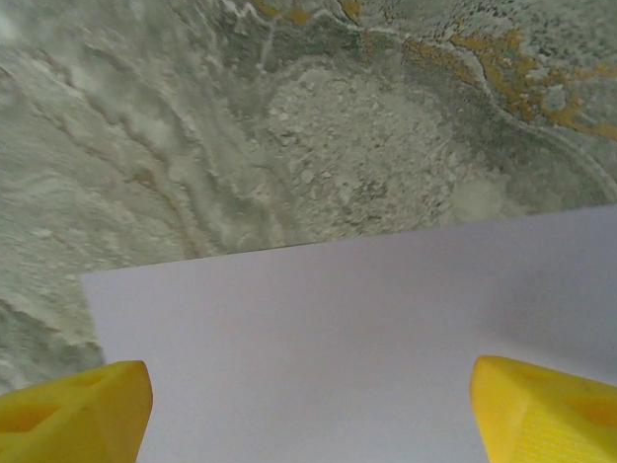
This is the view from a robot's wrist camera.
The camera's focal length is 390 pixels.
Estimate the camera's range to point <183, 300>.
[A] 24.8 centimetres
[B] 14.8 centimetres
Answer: B
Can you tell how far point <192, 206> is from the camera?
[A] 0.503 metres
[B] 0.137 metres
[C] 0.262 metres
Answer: B
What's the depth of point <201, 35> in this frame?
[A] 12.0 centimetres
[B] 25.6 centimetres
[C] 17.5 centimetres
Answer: A
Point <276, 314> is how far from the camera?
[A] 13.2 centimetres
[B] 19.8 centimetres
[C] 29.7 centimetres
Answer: A
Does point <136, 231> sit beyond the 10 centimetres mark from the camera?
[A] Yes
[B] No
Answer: A
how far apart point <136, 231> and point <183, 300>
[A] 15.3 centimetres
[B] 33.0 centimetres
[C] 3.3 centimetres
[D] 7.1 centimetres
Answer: C
